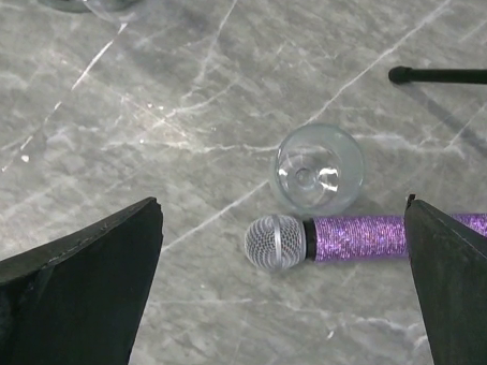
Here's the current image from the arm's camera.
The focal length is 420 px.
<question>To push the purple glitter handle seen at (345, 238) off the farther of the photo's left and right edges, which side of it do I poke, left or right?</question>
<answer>right</answer>
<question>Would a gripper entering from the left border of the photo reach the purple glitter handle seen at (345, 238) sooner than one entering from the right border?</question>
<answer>no</answer>
